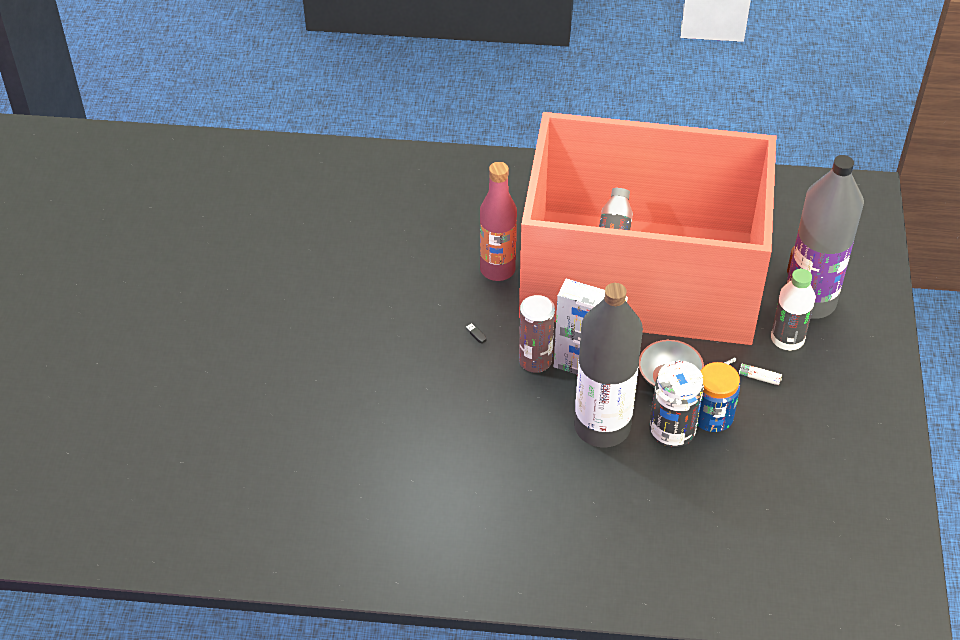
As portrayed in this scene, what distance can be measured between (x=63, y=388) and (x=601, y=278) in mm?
867

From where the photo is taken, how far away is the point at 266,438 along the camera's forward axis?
7.729 ft

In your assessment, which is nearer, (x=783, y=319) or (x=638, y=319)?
(x=638, y=319)

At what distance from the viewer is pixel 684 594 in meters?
2.18

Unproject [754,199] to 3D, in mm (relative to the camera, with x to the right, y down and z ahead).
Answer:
(461, -202, 2572)

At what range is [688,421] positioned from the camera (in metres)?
2.29

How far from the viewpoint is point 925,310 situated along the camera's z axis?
3.73m

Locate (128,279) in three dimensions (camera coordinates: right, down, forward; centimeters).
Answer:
(-59.0, -6.8, 257.1)

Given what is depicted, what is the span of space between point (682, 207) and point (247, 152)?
79.0 cm

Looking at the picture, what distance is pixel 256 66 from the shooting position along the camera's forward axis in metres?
4.33

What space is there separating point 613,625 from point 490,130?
7.311ft

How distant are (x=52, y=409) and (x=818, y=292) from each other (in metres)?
1.23

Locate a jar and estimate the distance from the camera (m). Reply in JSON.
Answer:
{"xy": [676, 404], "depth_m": 2.256}

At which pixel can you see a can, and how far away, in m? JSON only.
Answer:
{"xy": [536, 333], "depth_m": 2.360}

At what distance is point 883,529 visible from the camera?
224.7cm

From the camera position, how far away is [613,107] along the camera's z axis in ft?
13.84

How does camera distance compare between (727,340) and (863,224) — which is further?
(863,224)

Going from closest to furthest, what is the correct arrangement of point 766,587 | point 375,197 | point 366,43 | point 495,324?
point 766,587
point 495,324
point 375,197
point 366,43

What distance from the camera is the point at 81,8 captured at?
4.50 meters
